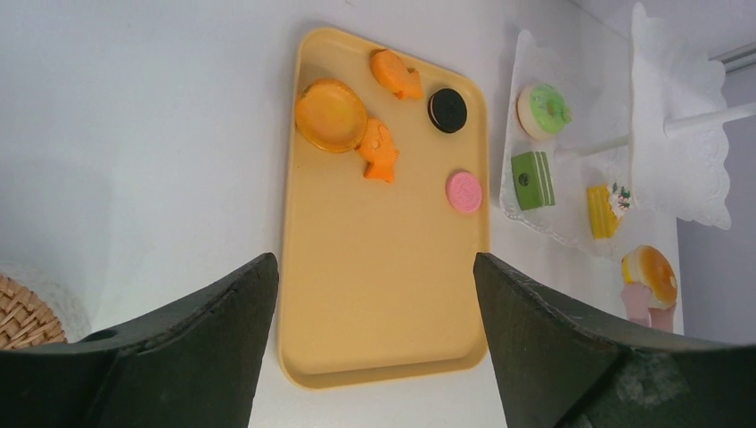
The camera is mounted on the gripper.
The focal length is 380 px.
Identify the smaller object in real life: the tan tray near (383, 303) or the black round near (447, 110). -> The black round.
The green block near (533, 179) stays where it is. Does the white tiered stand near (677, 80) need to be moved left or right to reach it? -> Left.
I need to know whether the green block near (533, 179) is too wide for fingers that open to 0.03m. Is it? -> Yes.
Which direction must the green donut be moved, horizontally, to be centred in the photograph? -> Left.
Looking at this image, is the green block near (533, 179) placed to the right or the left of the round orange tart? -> Right.
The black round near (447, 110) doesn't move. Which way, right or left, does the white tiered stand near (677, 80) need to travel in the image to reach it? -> Left.
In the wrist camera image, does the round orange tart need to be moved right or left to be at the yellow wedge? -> Right.
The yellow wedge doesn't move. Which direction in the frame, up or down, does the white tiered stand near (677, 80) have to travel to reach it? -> Down.
